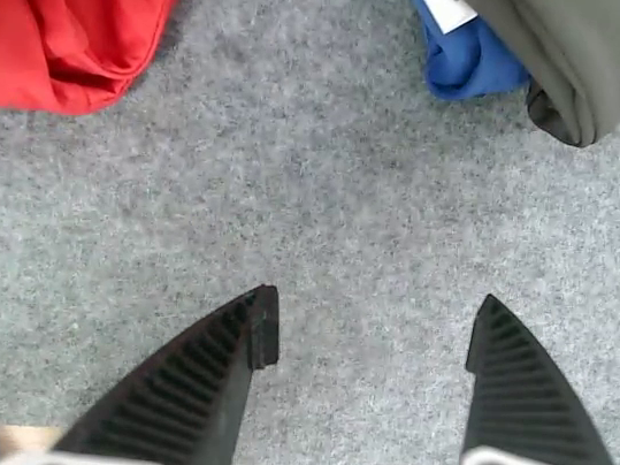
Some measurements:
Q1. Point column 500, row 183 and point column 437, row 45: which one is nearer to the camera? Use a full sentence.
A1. When point column 500, row 183 and point column 437, row 45 are compared by distance to the camera, the closer is point column 437, row 45.

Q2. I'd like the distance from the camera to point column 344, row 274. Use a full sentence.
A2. In this image, the depth of point column 344, row 274 is roughly 8.5 inches.

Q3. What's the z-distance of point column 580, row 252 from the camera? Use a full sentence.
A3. Point column 580, row 252 has a depth from the camera of 9.1 inches.

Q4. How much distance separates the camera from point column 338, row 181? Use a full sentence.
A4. Point column 338, row 181 appears at a camera distance of 8.1 inches.

